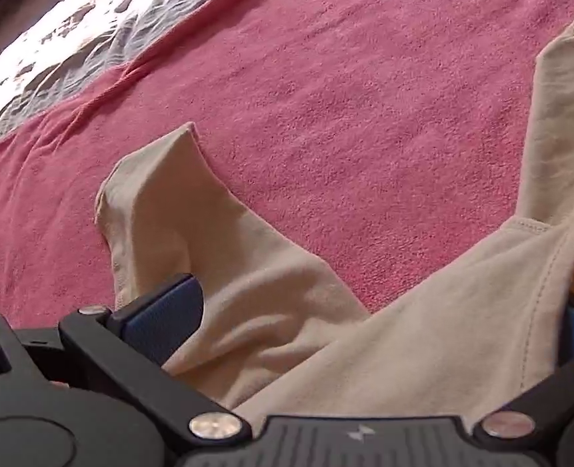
[request] From this vantage point, how far off is point (129, 355)? In metres, please.
[reply] Looks like 0.086 meters.
[request] From this vantage point, how far off is point (381, 188)? In metres, please.
[reply] Looks like 0.218 meters.
[request] From this vantage point, how far off is point (234, 70)? In metres, please.
[reply] Looks like 0.322 meters.
[request] From this vantage point, how far off is point (211, 261)? In metres, please.
[reply] Looks like 0.223 meters.
[request] From this vantage point, how far off is point (43, 40)? In metres, please.
[reply] Looks like 0.563 meters.
